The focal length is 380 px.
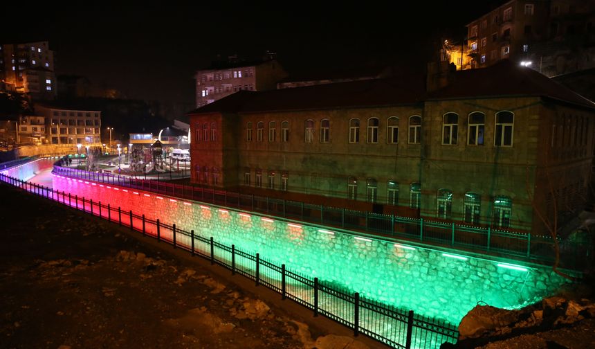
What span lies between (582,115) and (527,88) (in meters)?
7.73

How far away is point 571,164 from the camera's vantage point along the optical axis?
69.2 ft

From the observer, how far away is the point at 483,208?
1853 centimetres

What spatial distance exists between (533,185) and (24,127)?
9248 centimetres

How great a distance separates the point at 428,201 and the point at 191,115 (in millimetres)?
22962

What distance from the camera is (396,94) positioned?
2341 centimetres

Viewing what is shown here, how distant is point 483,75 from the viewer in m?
20.5

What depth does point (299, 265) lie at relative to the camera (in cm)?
1988

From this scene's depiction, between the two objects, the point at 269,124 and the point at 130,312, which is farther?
the point at 269,124

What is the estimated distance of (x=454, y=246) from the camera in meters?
14.7

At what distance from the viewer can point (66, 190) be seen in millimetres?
41094

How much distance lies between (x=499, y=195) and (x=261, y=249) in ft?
41.8

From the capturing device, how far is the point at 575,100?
1964 cm

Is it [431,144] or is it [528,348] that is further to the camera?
[431,144]

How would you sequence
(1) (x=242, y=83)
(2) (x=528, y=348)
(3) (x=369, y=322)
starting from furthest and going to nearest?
(1) (x=242, y=83), (3) (x=369, y=322), (2) (x=528, y=348)

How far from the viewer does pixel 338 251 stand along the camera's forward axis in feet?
59.9

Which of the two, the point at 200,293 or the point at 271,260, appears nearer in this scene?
the point at 200,293

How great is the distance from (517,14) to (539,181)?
43.9 m

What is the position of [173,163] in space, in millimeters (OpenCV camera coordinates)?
(-17830, -1639, 54250)

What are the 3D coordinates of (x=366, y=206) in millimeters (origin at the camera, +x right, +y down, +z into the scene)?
(4381, 2003, 24047)

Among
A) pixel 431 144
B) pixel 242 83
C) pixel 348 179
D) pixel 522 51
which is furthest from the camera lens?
pixel 242 83

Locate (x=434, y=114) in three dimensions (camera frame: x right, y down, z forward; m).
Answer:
(7.26, -3.18, 20.08)

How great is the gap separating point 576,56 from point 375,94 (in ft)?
129
